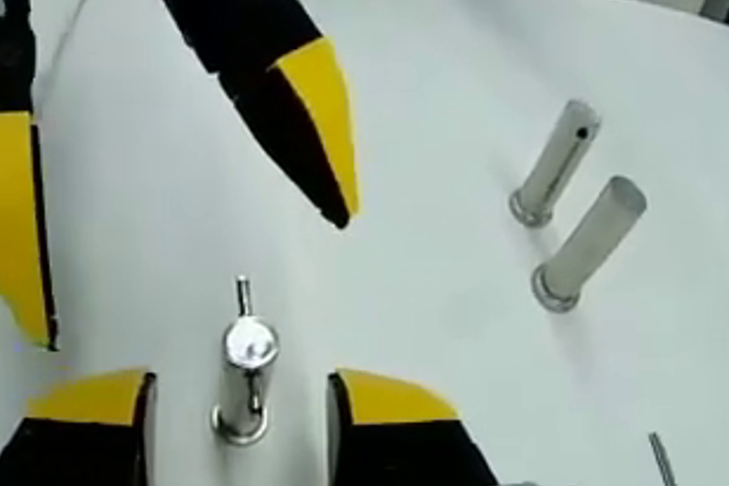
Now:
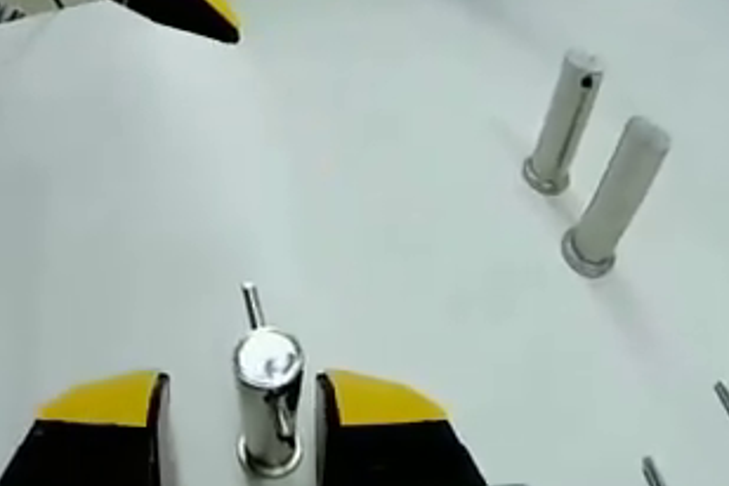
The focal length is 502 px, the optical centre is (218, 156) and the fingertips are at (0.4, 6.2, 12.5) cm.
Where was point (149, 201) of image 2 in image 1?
[166, 183]
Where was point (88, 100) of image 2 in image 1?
[124, 73]
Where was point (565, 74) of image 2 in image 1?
[564, 120]
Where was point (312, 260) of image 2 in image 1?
[306, 260]
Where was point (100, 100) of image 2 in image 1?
[135, 75]
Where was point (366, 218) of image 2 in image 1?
[360, 226]
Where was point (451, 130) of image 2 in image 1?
[452, 152]
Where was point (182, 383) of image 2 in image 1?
[166, 365]
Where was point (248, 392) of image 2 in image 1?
[231, 370]
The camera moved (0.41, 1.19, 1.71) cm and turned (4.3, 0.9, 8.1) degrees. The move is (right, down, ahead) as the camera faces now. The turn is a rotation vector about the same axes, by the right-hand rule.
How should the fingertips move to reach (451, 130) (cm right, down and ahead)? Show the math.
Match in image 1: (452, 152)
Lens distortion: too large to triangulate
Depth by eye ≈ 23.9 cm
Right of the camera ≈ 12.0 cm
Down from the camera ≈ -1.3 cm
From the fingertips = (right, down, depth) - fingertips = (12.0, -1.3, 23.9) - (0.4, 6.2, 12.5) = (11.6, -7.5, 11.4) cm
If I closed now, would that point be between the fingertips? no
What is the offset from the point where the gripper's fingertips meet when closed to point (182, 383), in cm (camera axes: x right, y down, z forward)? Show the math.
Match in image 1: (166, 365)
Lens distortion: too large to triangulate
Depth by eye ≈ 14.9 cm
Right of the camera ≈ -1.1 cm
Down from the camera ≈ 7.3 cm
From the fingertips = (right, down, depth) - fingertips = (-1.1, 7.3, 14.9) - (0.4, 6.2, 12.5) = (-1.5, 1.1, 2.4) cm
If I closed now, would that point be between the fingertips? no
